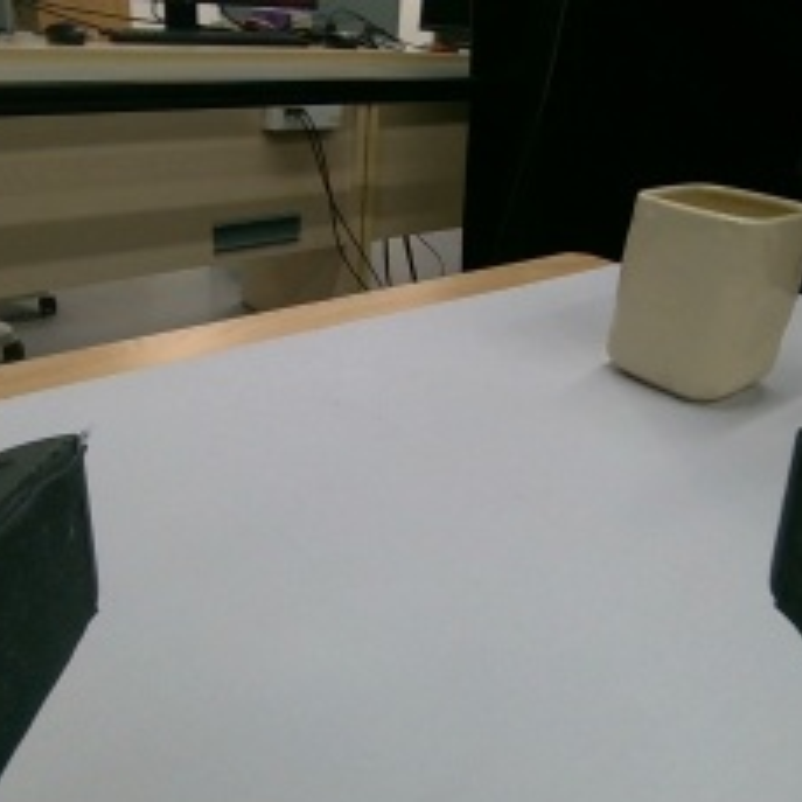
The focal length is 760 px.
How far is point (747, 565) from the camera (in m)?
0.31
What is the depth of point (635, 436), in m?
0.41
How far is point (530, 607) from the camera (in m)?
0.28
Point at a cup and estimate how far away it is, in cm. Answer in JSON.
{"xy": [712, 292], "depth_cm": 40.8}
